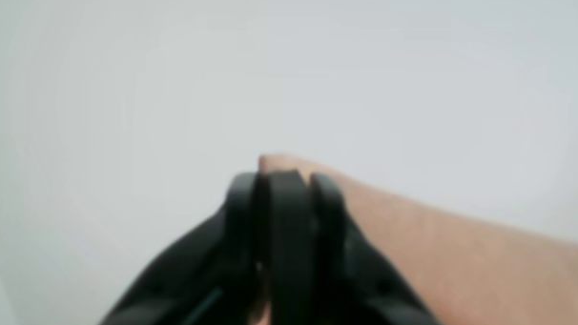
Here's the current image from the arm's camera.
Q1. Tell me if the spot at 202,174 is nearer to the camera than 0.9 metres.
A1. Yes.

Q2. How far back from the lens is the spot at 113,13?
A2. Approximately 0.670 metres.

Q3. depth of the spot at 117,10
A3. Approximately 0.668 metres.

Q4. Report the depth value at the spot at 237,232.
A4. Approximately 0.098 metres.

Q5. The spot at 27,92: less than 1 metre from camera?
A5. Yes.

